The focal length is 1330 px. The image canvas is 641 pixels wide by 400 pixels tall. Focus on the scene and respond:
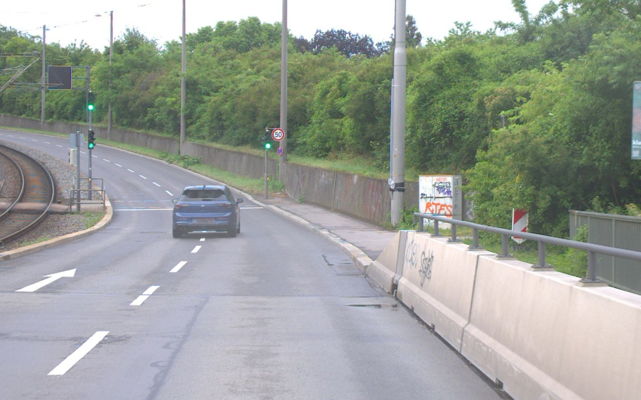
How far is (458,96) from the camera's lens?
130 feet

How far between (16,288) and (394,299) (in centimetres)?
527

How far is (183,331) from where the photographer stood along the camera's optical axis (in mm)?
13632

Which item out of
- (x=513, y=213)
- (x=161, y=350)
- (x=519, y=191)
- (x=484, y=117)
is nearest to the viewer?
(x=161, y=350)

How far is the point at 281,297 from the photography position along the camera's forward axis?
17787mm

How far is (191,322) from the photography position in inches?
571

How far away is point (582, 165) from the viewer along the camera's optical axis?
79.7ft

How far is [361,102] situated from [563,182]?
85.3ft

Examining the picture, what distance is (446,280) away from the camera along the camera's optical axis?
14.4 m

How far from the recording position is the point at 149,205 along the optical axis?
57.0 m

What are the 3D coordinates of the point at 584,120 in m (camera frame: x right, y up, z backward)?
(4.86, 1.45, -24.51)

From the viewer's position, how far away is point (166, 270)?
74.1 feet

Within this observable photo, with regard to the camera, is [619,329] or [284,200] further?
[284,200]

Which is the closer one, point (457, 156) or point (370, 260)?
point (370, 260)

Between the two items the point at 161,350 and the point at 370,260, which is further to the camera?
the point at 370,260

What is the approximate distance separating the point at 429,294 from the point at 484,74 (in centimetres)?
2523

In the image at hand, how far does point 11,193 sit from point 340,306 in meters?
46.8

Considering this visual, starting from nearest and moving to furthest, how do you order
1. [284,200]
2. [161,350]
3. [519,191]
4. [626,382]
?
[626,382] → [161,350] → [519,191] → [284,200]

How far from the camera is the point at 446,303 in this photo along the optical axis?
556 inches

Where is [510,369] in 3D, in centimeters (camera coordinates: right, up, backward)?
(142, -126, -997)

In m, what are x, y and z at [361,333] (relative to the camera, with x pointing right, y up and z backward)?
(0.43, -1.39, -13.87)

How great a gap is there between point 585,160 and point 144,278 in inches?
334

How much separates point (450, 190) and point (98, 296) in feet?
67.6
